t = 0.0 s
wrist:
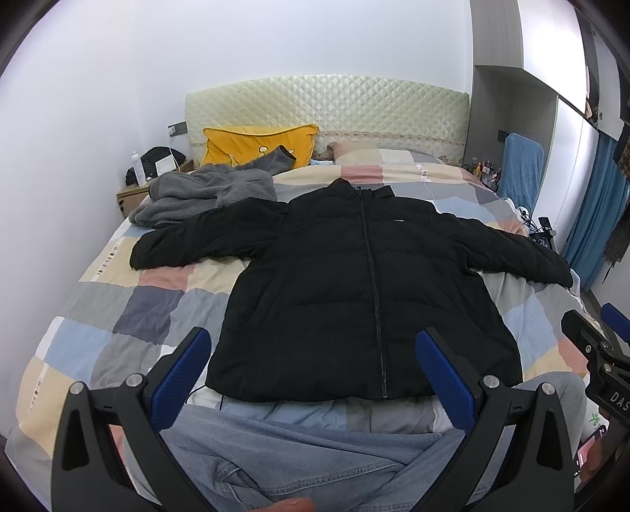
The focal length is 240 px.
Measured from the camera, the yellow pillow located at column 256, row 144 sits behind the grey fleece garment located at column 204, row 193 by 34.9 cm.
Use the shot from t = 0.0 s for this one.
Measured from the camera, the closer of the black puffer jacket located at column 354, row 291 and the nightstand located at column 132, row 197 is the black puffer jacket.
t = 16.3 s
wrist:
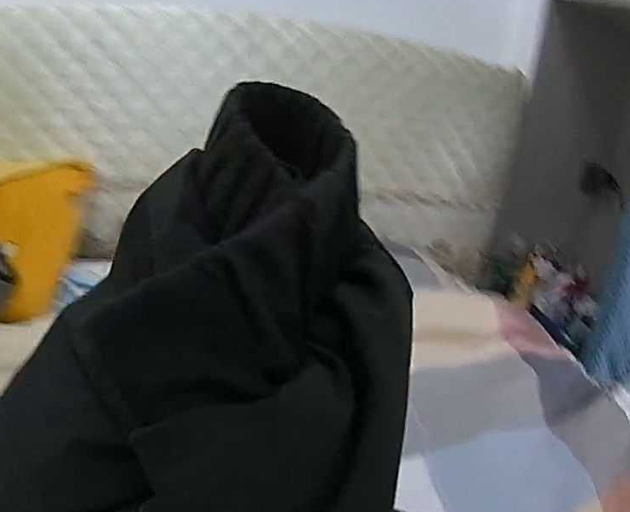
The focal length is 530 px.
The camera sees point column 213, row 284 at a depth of 9.4 cm.
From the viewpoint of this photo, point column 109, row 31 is 86.5 cm away.
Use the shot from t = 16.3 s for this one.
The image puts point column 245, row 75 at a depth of 97.3 cm.
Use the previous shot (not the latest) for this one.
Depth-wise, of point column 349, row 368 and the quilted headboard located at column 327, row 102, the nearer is point column 349, row 368.
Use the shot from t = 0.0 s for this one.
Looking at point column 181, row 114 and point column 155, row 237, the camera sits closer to point column 155, row 237.
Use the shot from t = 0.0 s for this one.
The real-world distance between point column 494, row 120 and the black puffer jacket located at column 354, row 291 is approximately 162.8 cm.
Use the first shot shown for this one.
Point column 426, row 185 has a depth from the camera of 88.5 cm.
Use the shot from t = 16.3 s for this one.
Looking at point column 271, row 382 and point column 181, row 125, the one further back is point column 181, row 125.
